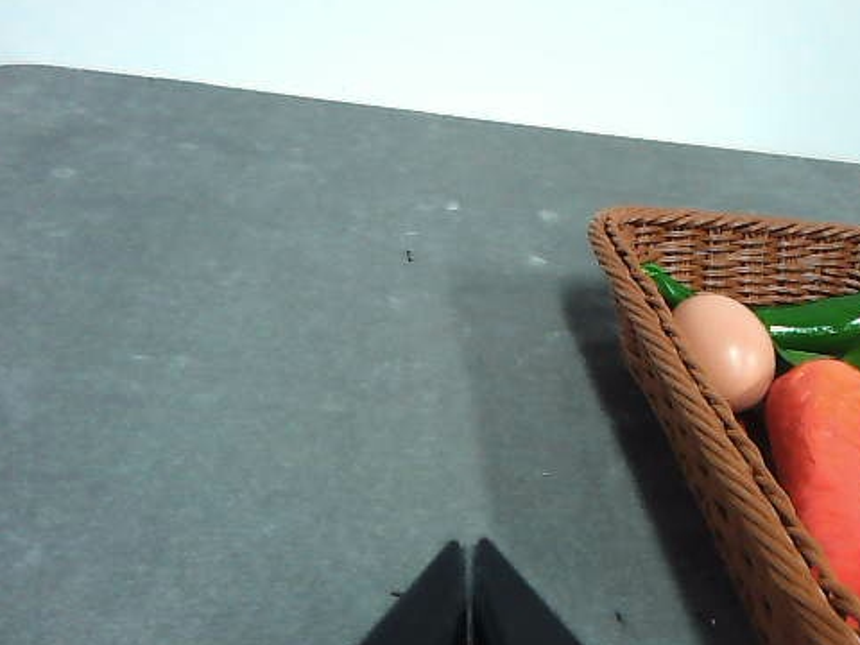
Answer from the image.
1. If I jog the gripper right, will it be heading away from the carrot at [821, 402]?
No.
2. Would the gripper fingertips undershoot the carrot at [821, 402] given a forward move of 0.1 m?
Yes.
